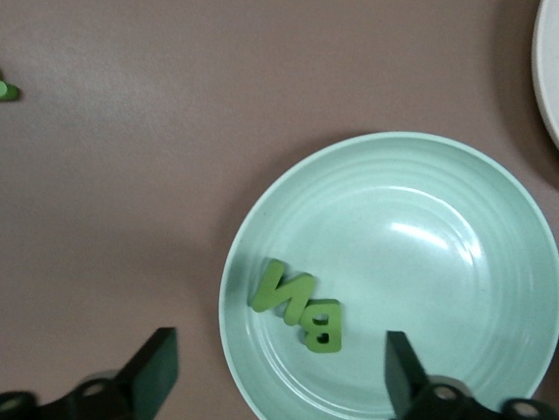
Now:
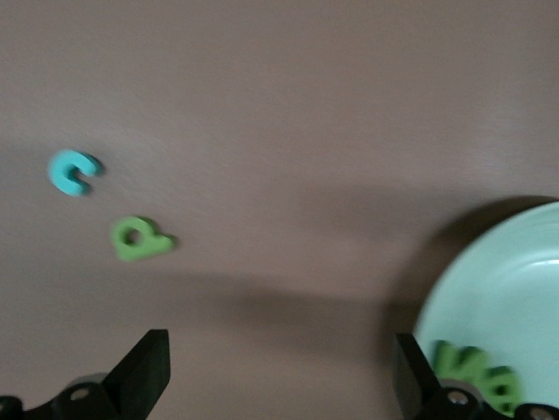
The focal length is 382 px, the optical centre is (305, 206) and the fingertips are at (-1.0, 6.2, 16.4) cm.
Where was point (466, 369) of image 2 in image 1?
[285, 287]
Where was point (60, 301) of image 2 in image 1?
out of view
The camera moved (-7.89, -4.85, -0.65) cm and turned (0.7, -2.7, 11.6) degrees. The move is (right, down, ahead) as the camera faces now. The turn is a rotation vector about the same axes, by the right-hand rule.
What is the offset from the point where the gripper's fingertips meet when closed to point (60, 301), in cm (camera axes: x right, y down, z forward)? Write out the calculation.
Same point in image 1: out of view, so can't triangulate
Depth by eye: about 22.9 cm
Right of the camera: about -14.9 cm
Down from the camera: about 5.7 cm
Offset = (right, down, depth) - fingertips = (-14.9, 5.7, 22.9) - (-1.0, 6.2, 16.4) = (-13.9, -0.5, 6.5) cm
Between the fingers? no
